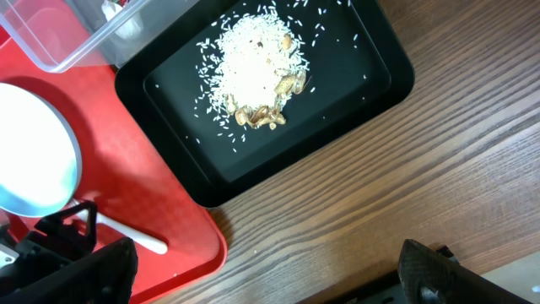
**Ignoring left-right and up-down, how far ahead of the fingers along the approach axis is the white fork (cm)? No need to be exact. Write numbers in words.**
twenty-two centimetres

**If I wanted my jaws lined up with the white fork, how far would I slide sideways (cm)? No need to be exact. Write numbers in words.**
left: seventeen centimetres

